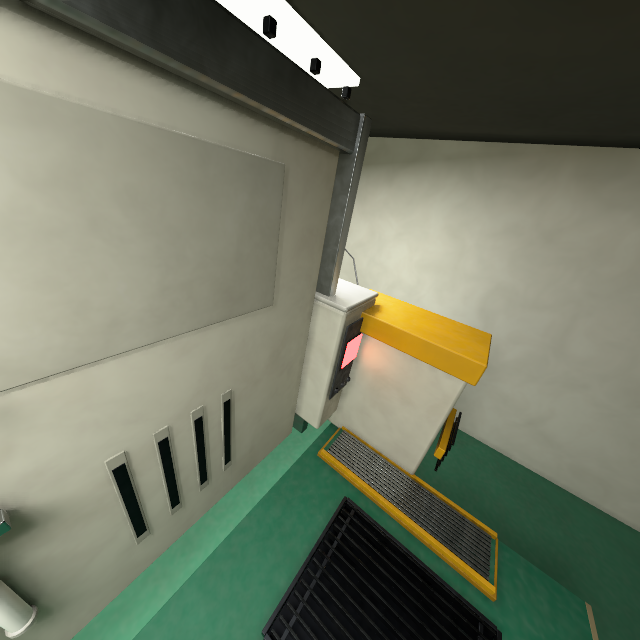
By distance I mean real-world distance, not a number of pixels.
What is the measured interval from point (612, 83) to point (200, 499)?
2880 mm

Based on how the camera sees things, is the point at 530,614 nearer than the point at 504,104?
Yes

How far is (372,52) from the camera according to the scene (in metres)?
1.29

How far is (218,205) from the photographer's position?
68.9 cm

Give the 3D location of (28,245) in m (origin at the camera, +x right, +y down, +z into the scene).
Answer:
(-0.531, -0.136, 0.440)

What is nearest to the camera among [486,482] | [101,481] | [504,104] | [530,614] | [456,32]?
[101,481]

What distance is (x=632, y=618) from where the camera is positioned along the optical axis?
5.985 ft

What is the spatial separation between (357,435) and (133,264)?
5.551ft

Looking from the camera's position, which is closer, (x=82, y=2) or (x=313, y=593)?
(x=82, y=2)

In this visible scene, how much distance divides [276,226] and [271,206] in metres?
0.07

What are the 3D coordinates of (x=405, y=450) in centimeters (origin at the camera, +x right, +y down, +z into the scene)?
(54.7, 83.5, 154.6)

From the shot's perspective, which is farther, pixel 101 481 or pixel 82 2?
pixel 101 481

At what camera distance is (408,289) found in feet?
10.07

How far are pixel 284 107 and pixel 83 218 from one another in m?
0.59

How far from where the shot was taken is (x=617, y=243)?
6.469ft

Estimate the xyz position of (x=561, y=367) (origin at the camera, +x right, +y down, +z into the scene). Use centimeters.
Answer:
(240.0, 47.2, 240.0)

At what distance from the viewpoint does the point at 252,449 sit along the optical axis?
4.698ft

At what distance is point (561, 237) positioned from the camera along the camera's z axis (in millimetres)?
2149

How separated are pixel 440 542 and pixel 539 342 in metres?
2.19

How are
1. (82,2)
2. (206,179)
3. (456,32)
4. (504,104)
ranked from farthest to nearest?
(504,104) → (456,32) → (206,179) → (82,2)

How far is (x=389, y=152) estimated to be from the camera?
276.1 centimetres

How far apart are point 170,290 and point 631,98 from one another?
93.96 inches

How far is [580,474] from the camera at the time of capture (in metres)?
2.56
